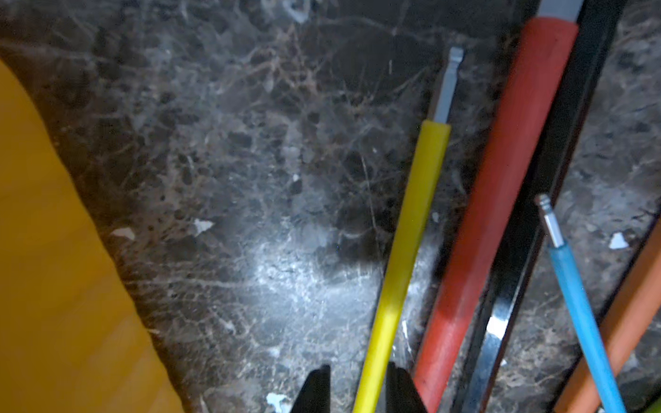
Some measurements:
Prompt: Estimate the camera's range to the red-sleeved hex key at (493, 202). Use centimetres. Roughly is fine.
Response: 10

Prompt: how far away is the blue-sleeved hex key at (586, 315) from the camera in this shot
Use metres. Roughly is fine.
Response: 0.10

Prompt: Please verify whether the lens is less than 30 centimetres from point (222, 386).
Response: yes

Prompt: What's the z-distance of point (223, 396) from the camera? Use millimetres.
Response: 148

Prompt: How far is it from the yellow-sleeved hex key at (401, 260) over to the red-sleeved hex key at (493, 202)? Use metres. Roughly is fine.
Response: 0.03

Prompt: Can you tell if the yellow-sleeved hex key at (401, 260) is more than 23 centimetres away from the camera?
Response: no

